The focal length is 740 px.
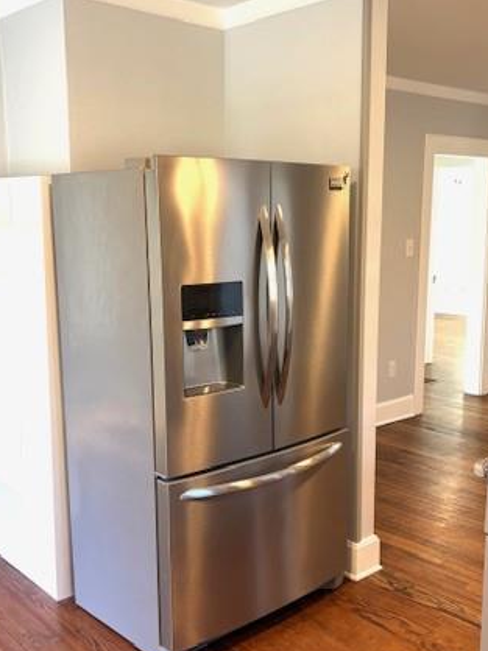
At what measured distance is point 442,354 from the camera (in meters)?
8.20

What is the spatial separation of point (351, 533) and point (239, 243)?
139 cm

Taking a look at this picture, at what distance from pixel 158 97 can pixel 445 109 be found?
298cm

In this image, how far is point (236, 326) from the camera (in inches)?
101

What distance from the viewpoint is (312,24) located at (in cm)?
304

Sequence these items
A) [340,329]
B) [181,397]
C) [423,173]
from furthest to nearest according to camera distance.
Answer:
[423,173] → [340,329] → [181,397]

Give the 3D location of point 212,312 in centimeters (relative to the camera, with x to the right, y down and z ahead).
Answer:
(-10, -4, 251)

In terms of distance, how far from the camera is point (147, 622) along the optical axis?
2566 mm

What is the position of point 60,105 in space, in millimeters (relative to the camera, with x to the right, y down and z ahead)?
(-732, -880, 3034)

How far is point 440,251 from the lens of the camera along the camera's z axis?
36.2ft

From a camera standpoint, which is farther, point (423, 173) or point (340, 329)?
point (423, 173)

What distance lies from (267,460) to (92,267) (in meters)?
0.92

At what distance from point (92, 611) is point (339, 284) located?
1582 millimetres

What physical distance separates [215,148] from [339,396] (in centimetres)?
138

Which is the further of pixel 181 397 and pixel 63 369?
pixel 63 369

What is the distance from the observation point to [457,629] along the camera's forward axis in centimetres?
274

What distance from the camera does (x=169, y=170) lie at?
2.31m

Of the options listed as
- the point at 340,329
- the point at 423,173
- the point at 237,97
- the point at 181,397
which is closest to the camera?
the point at 181,397

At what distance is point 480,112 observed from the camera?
19.0ft

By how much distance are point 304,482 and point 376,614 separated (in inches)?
24.4

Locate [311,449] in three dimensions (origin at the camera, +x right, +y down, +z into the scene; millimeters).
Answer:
(257, 475, 2820)

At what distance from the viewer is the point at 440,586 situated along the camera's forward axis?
307 cm
